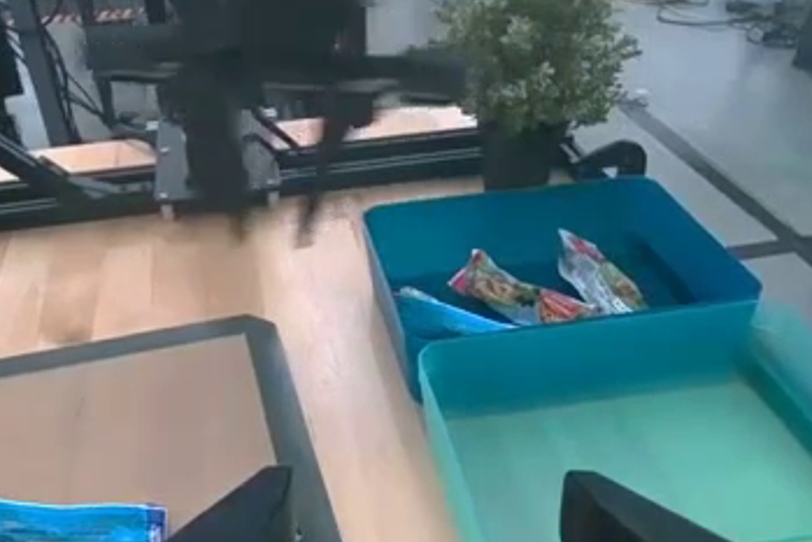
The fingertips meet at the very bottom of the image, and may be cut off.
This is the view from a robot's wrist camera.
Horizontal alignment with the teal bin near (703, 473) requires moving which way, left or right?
Right.

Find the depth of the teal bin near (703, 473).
Approx. 478 mm.

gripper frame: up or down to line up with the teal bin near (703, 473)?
Down.

